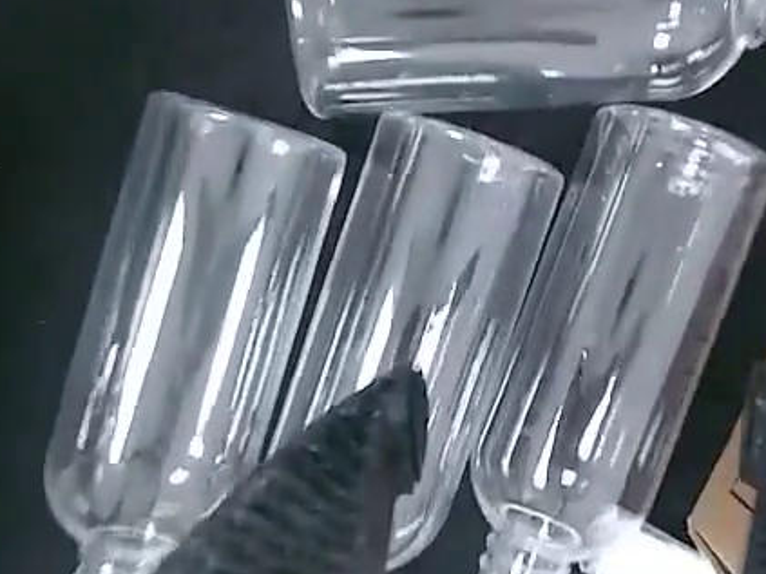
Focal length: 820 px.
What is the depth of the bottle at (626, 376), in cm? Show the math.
Physical size ≈ 4.0 cm
Edges: (521, 336), (688, 400)
Size in pixels = sqrt((688 - 521)^2 + (400 - 336)^2) = 179 px
Distance from the camera = focal length * physical size / size in pixels = 820 * 4.0 / 179 = 18.3 cm
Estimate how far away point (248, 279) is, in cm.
17.3
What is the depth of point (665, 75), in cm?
18.1
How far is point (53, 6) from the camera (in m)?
0.189
